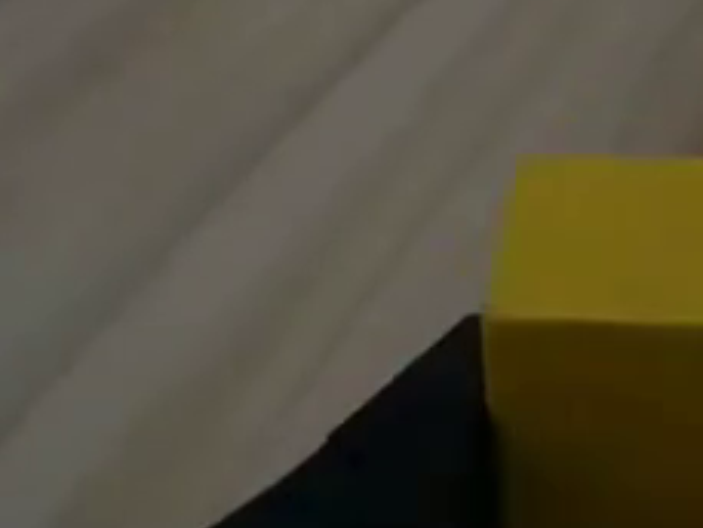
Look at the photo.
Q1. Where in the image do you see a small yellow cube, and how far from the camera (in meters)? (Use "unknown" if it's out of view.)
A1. (673,369), 0.078 meters

